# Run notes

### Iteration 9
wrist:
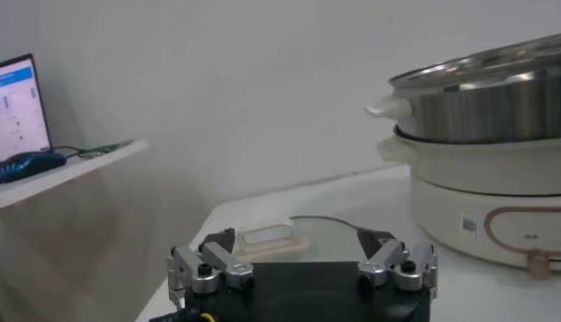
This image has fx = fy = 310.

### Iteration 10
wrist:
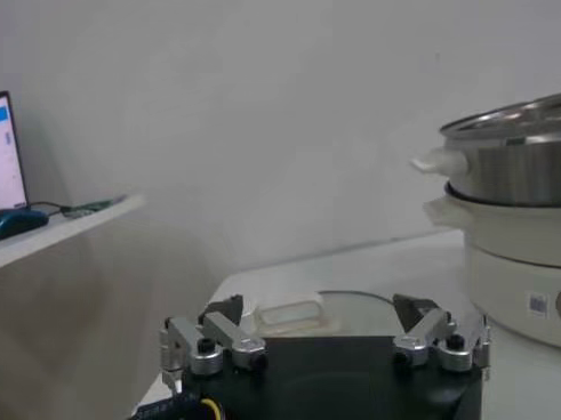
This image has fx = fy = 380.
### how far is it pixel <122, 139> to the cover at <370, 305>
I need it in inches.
~23.3 in

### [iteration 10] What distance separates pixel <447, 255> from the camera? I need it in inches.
~23.9 in

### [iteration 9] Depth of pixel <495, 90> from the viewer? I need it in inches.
~11.0 in

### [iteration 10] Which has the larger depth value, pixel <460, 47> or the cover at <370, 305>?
pixel <460, 47>

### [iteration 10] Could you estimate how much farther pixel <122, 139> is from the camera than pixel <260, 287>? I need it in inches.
~4.1 in

